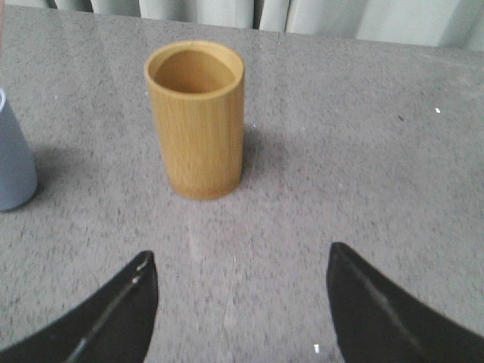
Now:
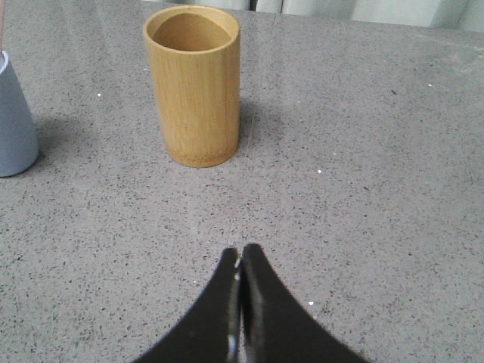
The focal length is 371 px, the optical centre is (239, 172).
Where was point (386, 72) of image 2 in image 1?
[392, 96]
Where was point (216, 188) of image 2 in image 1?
[219, 223]
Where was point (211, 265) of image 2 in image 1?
[214, 308]
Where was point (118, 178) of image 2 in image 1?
[118, 213]
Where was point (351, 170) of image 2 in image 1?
[357, 203]
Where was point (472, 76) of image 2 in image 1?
[480, 99]
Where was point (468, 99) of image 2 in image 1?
[476, 125]
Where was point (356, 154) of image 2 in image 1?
[362, 186]
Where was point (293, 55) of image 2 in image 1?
[297, 77]
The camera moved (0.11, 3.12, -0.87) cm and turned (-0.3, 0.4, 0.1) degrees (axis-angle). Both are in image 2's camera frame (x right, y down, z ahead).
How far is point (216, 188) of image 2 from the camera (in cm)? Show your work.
Same point in image 1: (219, 223)
Lens distortion: small
Without the rotation = (219, 223) rotated by (0.3, -0.4, -0.1) degrees = (217, 221)
Shift in y = 221 - 188 = 33 px
Pixels from centre = 221 - 172 = 49 px
Depth = (focal length · move down - pixels from centre · move ahead) / shift = (371 · 3.12 - 49 · (-0.87)) / 33 = (1157.52 - (-42.63)) / 33 = 1200.15 / 33 = 36.4 cm
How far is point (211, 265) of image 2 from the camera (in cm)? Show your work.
Same point in image 1: (214, 308)
Lens distortion: small
Without the rotation = (214, 308) rotated by (0.3, -0.4, -0.1) degrees = (212, 306)
Shift in y = 306 - 265 = 41 px
Pixels from centre = 306 - 172 = 134 px
Depth = (focal length · move down - pixels from centre · move ahead) / shift = (371 · 3.12 - 134 · (-0.87)) / 41 = (1157.52 - (-116.58)) / 41 = 1274.1 / 41 = 31.1 cm
